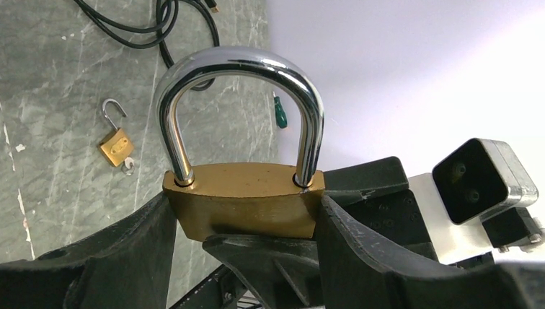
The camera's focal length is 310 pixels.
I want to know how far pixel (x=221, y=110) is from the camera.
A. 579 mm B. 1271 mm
A
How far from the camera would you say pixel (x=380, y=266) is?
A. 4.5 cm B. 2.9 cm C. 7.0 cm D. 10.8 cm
C
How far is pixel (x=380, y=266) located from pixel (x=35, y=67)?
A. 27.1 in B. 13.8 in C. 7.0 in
B
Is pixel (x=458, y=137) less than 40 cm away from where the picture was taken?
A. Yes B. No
B
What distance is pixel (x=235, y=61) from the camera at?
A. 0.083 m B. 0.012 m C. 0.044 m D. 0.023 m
A
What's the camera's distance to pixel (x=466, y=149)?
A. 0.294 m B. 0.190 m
B
